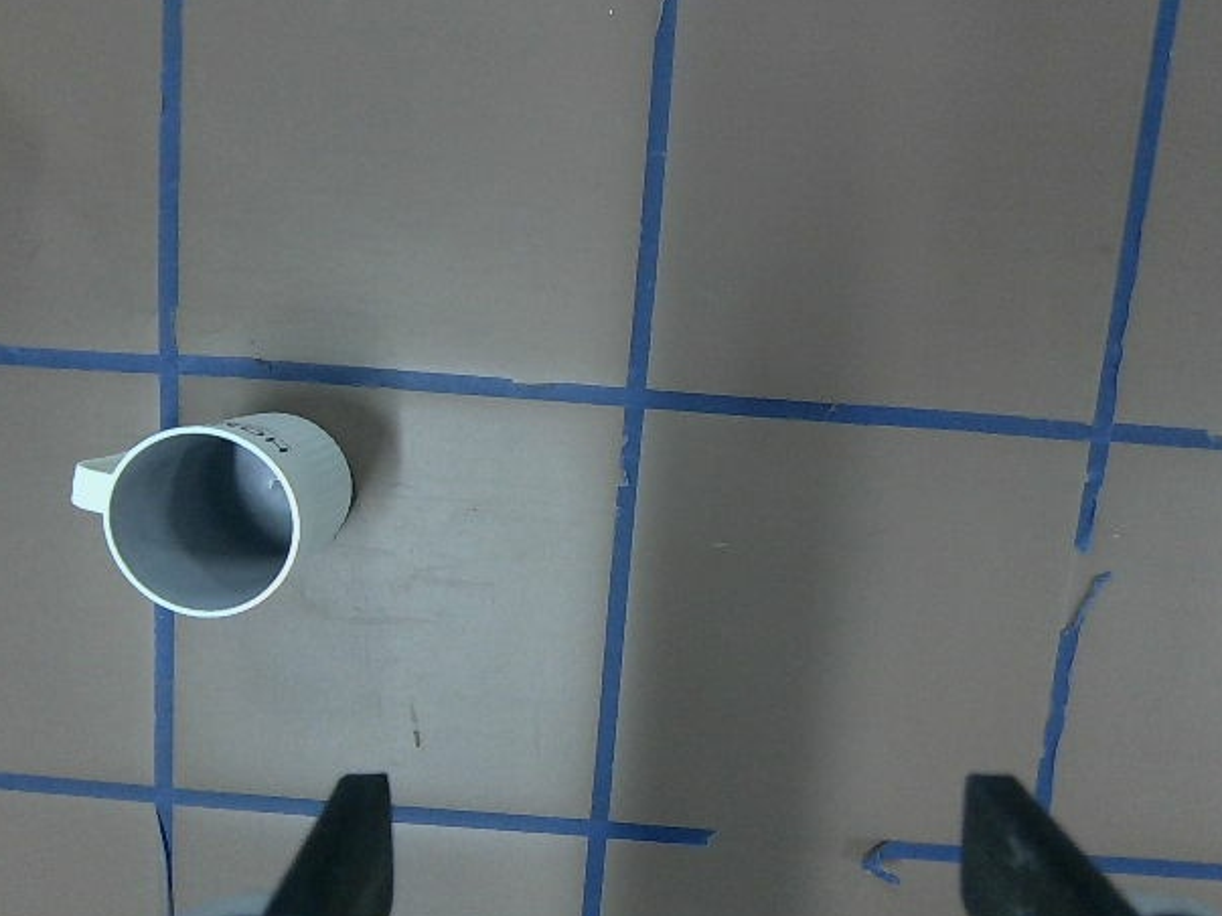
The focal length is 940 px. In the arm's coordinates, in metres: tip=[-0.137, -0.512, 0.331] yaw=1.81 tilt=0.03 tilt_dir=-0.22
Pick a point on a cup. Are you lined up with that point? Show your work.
Cup: at (211, 509)
Where the gripper would land: (630, 486)
Gap right in the image ≈ -0.214 m
Gap up in the image ≈ -0.009 m
Image right, in the arm's axes = (cos(yaw), sin(yaw)) = (cos(1.81), sin(1.81)) = (-0.237, 0.972)
Image up, in the arm's axes = (-sin(yaw), cos(yaw)) = (-0.972, -0.237)
Move = gap right × image right + gap up × image up = -0.214 × (-0.237, 0.972) + (-0.009) × (-0.972, -0.237) = (0.059, -0.206) m
New position = tip + move = (-0.137, -0.512) + (0.059, -0.206) = (-0.078, -0.718) m
Distance to move = √(0.059² + (-0.206)²) = 0.214 m
Lined up (within 0.02 m)? 0.214 ≥ 0.02, so no
